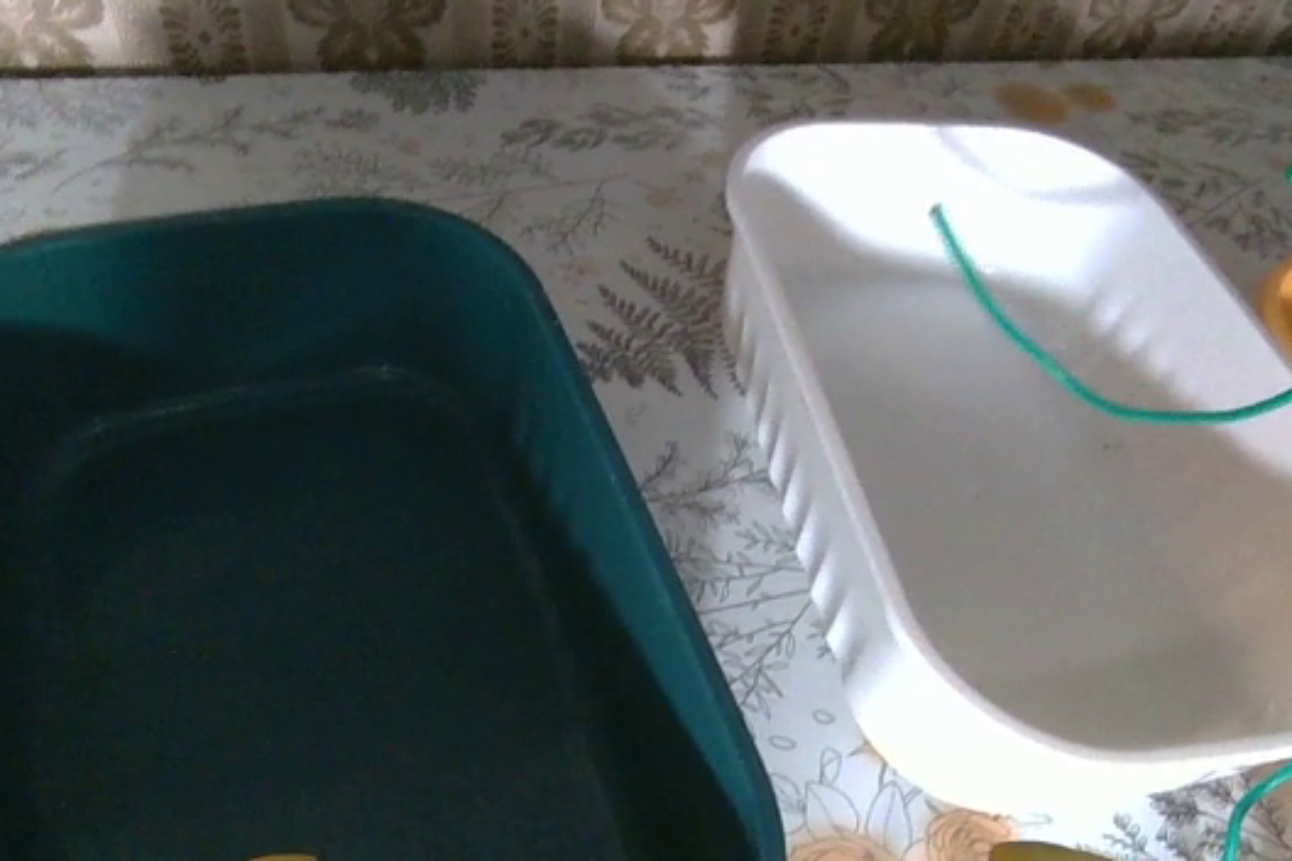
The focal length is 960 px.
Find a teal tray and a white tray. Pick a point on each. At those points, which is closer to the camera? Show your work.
Teal tray: at (255, 549), depth ≈ 27.5 cm
White tray: at (1082, 607), depth ≈ 30.7 cm
Compare the depths: 27.5 < 30.7
Closer: teal tray
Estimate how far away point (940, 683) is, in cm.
21.0
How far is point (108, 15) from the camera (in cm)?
39.3
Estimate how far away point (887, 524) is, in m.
0.315
